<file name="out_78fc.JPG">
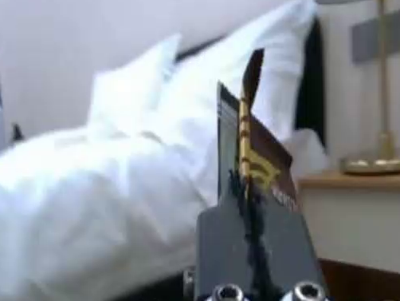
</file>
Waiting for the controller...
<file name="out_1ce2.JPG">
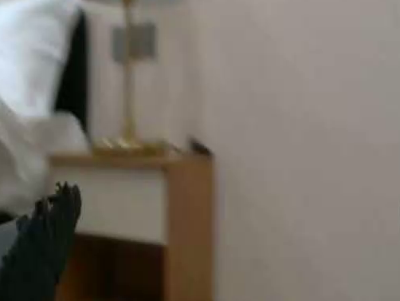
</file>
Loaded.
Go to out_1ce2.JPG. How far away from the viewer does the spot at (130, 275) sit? Roughly 1.377 metres
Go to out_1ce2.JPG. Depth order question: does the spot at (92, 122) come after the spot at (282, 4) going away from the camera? Yes
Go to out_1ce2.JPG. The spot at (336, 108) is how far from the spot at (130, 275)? Roughly 0.813 metres
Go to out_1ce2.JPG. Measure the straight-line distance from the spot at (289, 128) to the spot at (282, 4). Roughly 0.281 metres
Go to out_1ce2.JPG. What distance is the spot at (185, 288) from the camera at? Roughly 1.079 metres
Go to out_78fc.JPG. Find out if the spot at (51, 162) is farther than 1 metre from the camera No
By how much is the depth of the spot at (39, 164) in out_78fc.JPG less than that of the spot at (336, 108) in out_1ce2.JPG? 0.402 metres
